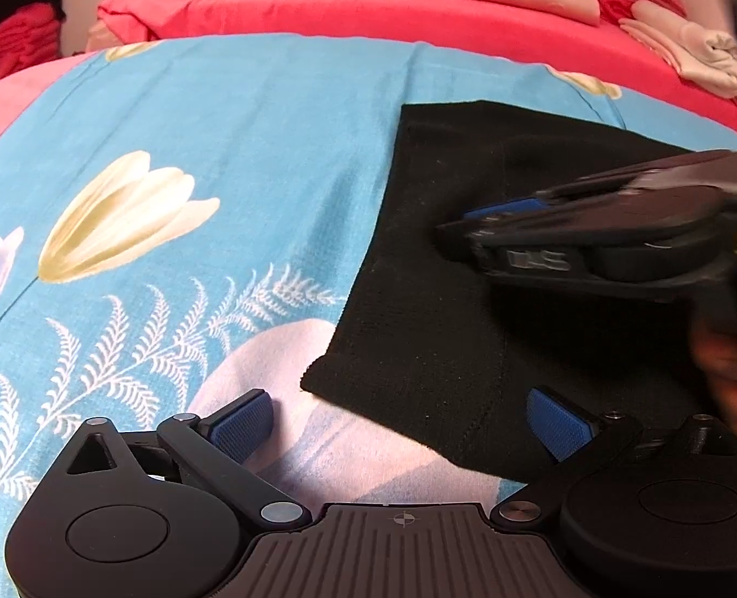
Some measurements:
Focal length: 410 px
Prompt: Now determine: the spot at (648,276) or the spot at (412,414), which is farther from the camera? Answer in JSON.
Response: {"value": "spot at (412,414)"}

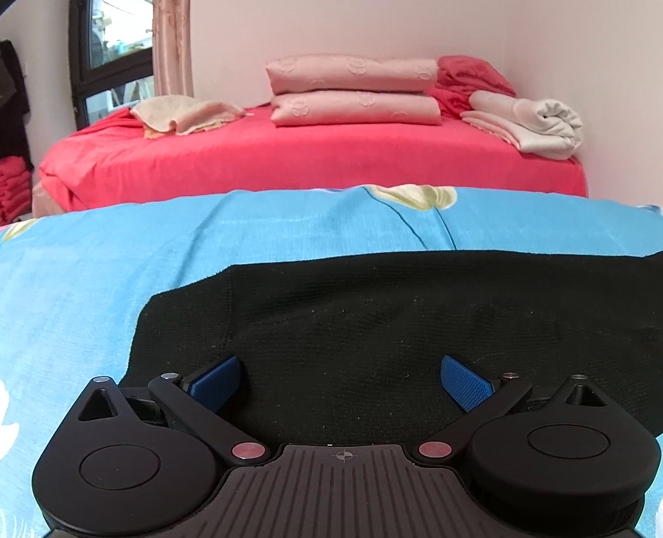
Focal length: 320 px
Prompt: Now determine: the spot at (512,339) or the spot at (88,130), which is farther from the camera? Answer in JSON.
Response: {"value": "spot at (88,130)"}

